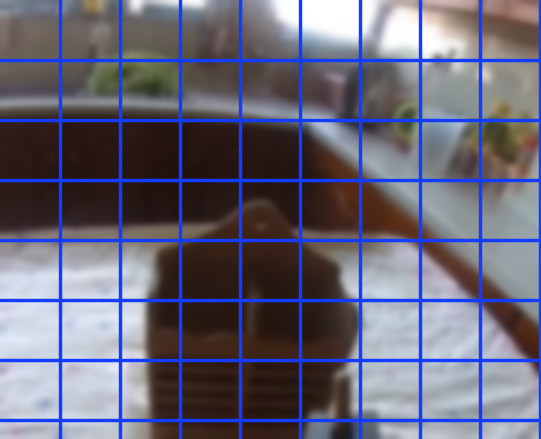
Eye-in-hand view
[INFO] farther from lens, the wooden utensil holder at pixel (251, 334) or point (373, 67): point (373, 67)
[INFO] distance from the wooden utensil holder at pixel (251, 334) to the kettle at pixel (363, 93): 1.3 metres
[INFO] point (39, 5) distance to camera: 1.6 metres
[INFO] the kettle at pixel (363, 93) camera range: 1.5 metres
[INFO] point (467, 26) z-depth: 1.5 metres
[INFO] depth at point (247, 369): 0.3 metres
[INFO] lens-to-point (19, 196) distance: 1.2 metres
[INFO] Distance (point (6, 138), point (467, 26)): 1.5 metres
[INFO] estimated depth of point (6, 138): 1.1 metres
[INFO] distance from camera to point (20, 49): 1.5 metres
